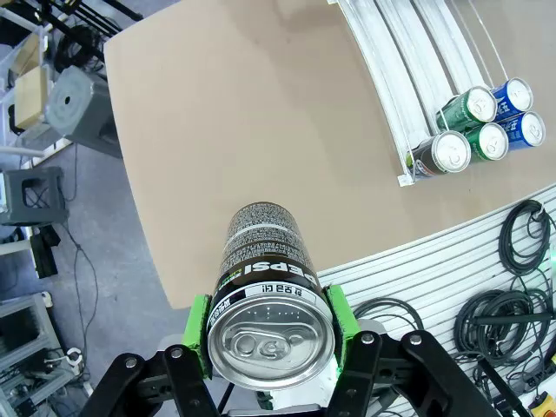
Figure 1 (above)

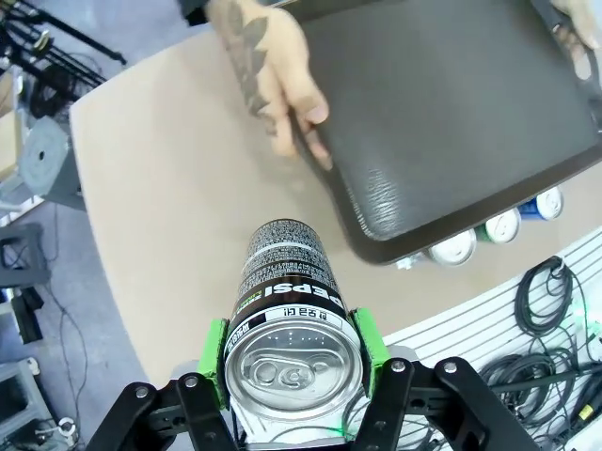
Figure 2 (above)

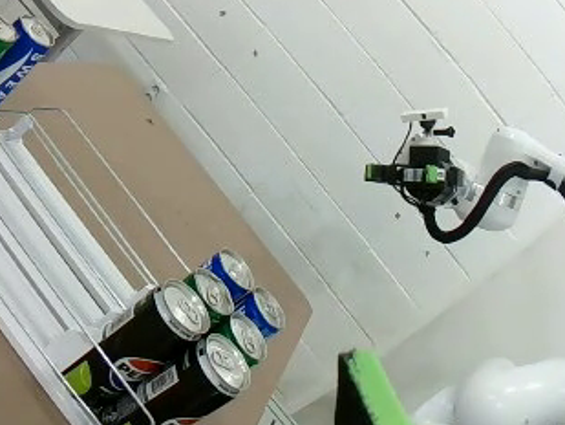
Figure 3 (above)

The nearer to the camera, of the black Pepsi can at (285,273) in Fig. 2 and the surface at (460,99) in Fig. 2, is the black Pepsi can at (285,273) in Fig. 2.
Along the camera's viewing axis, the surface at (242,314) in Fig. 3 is 623 mm out.
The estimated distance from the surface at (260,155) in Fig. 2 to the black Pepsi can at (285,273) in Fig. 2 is 389 mm.
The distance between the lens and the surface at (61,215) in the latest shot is 724 mm.
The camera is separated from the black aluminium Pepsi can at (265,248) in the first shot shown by 159 mm.
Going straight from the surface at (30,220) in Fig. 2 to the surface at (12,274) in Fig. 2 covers 397 mm.
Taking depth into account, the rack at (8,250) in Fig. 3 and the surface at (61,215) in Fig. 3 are 121 mm apart.
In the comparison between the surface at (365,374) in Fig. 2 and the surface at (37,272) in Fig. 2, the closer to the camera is the surface at (365,374) in Fig. 2.
